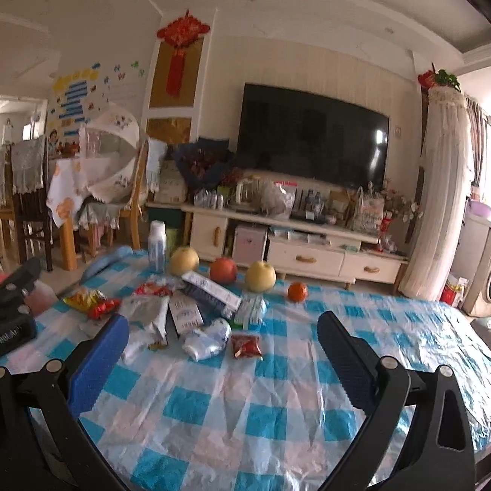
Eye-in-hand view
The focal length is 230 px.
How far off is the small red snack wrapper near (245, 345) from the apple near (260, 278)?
It comes to 226 mm.

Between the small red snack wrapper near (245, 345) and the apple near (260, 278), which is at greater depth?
The apple, it's more distant.

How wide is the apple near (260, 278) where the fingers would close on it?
I'd put it at 77 mm.

